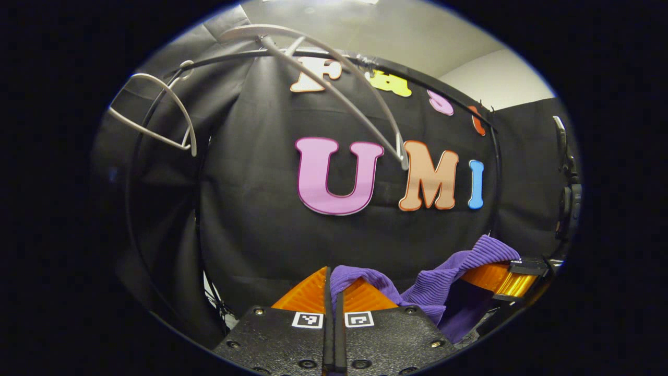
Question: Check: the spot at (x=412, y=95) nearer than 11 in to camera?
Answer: No.

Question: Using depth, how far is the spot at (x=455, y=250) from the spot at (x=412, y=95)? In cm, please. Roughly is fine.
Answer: 86 cm.

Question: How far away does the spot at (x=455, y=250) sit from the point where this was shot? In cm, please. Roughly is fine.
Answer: 58 cm.

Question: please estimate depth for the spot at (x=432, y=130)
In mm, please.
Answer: 589 mm.

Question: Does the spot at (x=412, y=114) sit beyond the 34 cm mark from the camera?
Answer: Yes.

